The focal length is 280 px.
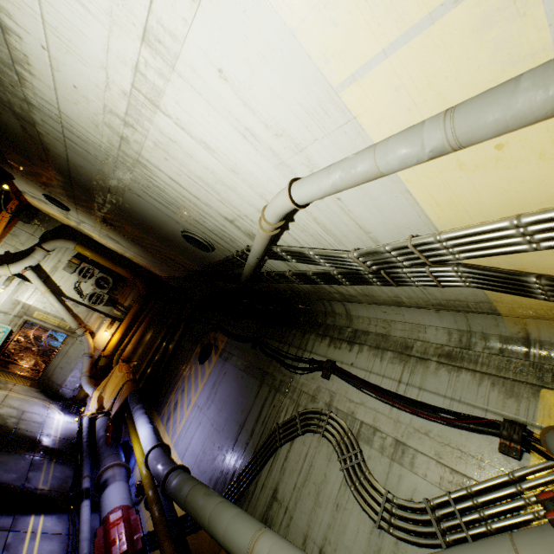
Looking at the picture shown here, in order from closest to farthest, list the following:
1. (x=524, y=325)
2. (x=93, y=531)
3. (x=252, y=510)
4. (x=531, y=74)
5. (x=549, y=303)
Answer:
(x=531, y=74)
(x=549, y=303)
(x=524, y=325)
(x=252, y=510)
(x=93, y=531)

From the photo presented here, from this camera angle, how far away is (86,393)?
532 inches

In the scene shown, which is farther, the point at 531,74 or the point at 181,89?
the point at 181,89

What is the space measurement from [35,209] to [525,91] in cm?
1704

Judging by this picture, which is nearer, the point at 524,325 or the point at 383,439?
the point at 524,325

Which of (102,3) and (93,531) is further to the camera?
(93,531)

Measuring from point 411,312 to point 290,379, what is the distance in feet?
10.3

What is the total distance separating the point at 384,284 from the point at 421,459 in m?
2.43

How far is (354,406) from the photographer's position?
490cm

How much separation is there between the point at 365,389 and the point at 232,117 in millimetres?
4562

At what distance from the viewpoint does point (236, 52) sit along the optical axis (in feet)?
6.53

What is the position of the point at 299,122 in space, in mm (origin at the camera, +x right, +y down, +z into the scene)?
(183, -1280, 2295)

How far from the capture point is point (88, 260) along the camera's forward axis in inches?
557

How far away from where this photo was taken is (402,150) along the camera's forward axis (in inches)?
71.5

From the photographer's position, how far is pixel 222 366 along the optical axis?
896cm

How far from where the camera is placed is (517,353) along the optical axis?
11.8 ft

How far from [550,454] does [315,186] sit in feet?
11.8

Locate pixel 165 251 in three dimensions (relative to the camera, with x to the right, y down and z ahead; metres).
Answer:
(-3.66, -0.84, 9.11)

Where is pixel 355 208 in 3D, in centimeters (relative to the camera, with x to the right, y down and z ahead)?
(84, -74, 296)

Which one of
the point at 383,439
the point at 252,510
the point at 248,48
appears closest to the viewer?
the point at 248,48

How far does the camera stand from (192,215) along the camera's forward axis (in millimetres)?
5184

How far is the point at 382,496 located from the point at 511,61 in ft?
16.0

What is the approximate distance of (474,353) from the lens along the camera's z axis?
3977 mm
